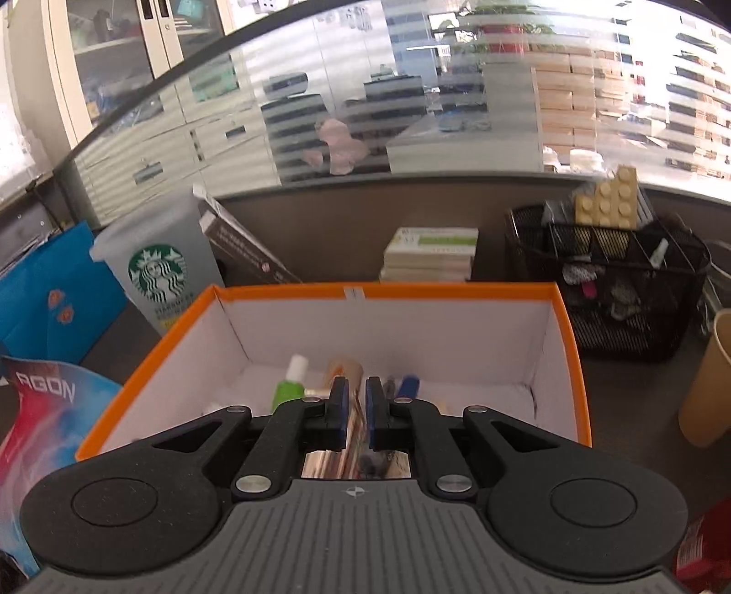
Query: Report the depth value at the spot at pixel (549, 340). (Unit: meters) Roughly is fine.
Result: Close to 0.20 m.
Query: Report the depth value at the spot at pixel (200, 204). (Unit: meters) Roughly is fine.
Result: Close to 0.34 m.
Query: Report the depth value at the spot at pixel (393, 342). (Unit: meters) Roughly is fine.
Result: Close to 0.26 m.
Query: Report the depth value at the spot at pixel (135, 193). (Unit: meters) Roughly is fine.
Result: Close to 0.54 m.
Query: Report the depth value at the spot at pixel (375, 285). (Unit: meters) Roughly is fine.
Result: Close to 0.23 m.
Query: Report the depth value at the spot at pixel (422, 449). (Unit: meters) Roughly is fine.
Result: Close to 0.07 m.
